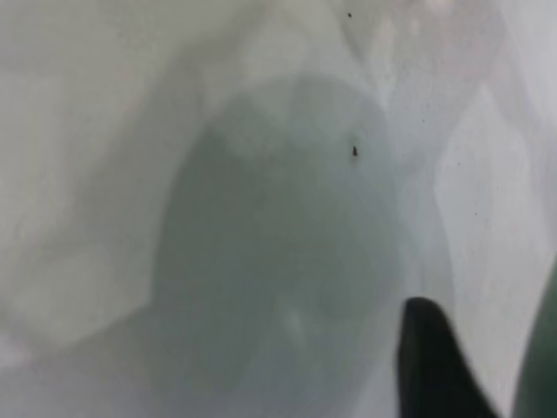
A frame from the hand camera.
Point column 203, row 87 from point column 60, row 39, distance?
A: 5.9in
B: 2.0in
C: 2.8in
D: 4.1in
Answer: B
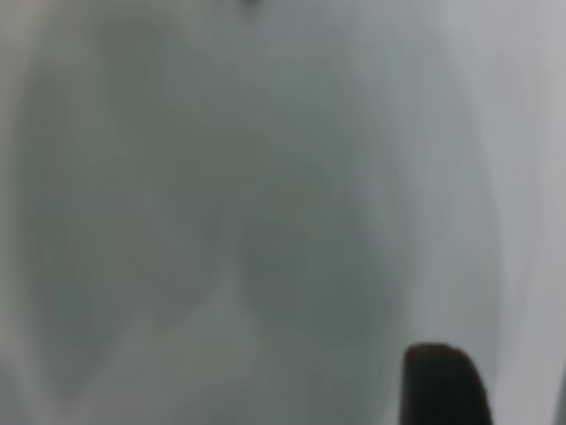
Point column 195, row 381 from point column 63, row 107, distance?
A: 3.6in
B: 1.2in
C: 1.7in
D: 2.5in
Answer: D
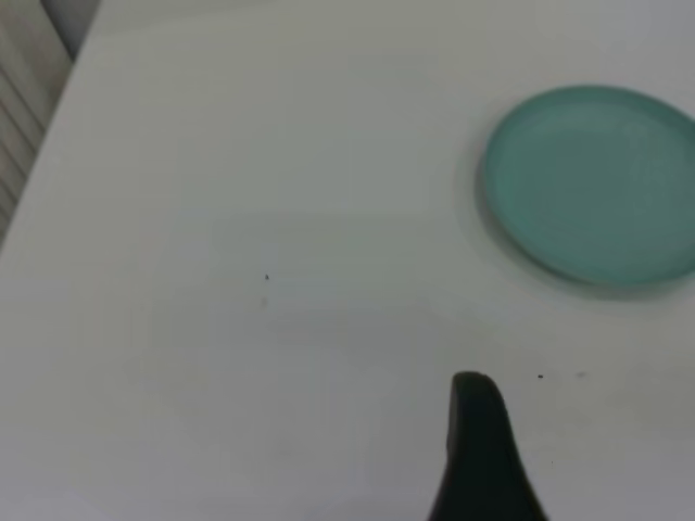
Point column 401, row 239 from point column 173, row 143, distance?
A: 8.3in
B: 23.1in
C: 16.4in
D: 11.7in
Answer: A
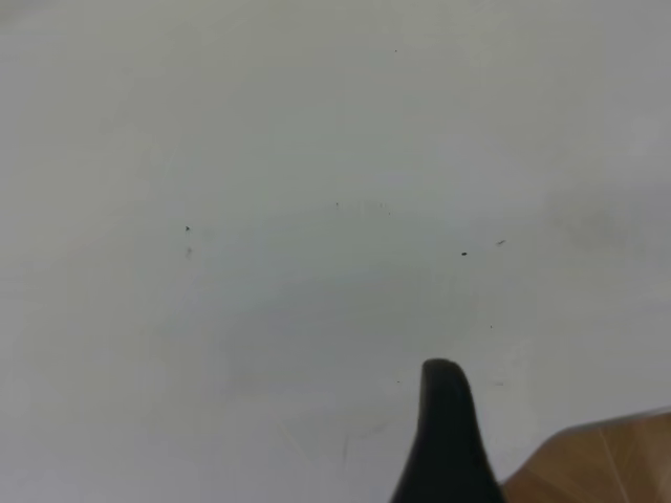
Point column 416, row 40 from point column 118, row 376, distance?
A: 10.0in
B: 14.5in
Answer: B
